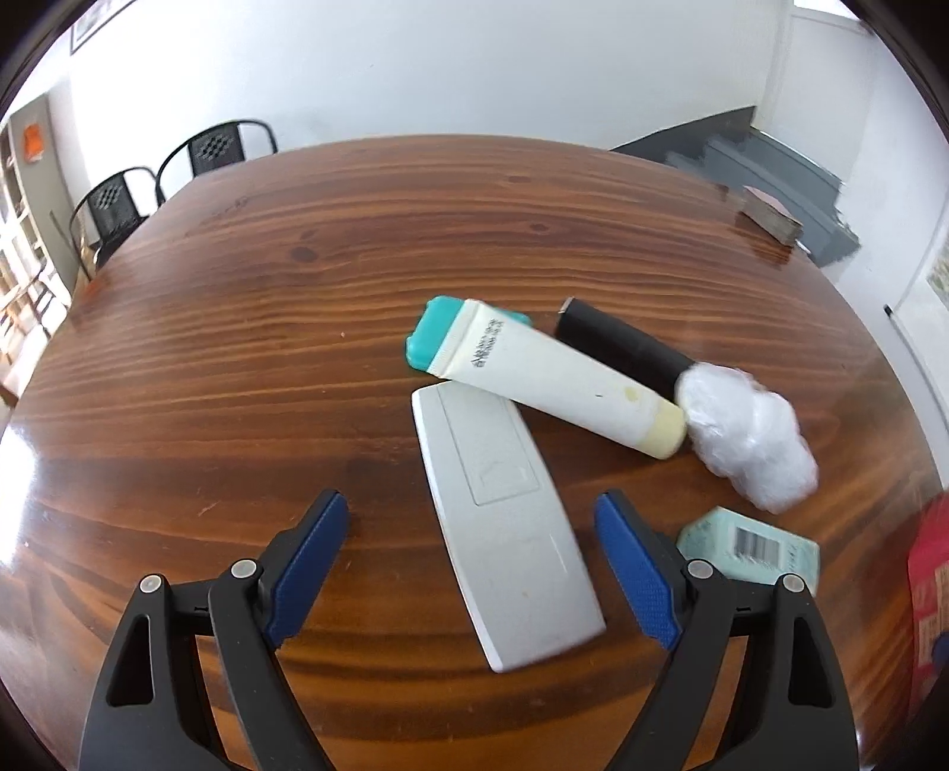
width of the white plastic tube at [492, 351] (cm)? 2.6 cm.
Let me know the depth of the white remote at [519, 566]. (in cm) 10.3 cm.
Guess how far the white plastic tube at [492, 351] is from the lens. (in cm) 12.8 cm.
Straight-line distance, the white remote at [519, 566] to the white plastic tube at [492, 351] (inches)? 2.9 in.
